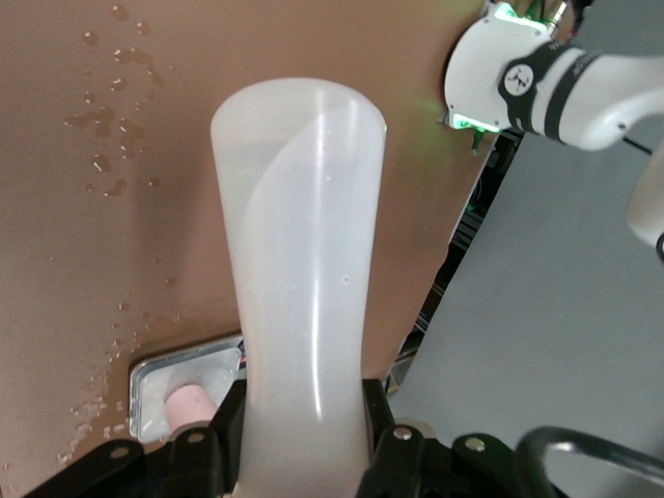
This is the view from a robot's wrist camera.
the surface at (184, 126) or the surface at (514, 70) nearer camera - the surface at (184, 126)
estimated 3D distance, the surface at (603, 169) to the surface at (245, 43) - 116.6 centimeters
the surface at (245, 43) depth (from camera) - 40.7 centimeters
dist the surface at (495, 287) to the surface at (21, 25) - 146.1 centimeters
